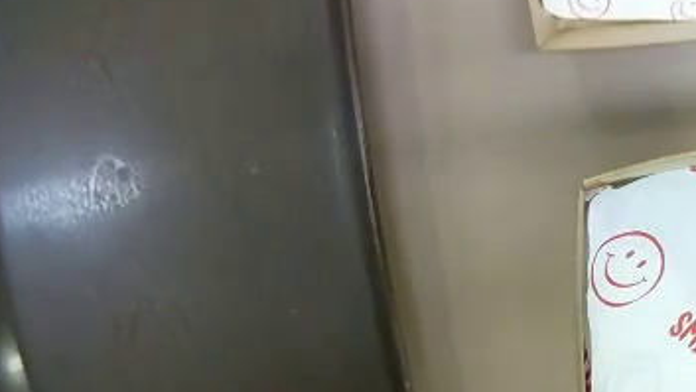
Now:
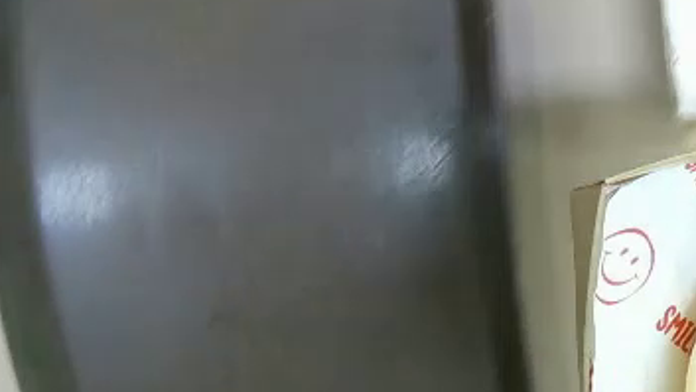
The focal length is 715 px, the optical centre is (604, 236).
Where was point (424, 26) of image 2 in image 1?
out of view
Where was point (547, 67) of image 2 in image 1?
out of view
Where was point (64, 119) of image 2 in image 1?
out of view
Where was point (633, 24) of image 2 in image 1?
out of view
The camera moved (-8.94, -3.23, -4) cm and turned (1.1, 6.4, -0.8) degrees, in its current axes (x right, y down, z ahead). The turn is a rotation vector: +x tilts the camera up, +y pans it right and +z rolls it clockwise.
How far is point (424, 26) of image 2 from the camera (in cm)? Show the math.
In image 1: out of view, so can't triangulate
Depth by eye: about 30.8 cm
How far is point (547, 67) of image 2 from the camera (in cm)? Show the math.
In image 1: out of view, so can't triangulate
Depth by eye: about 32.6 cm
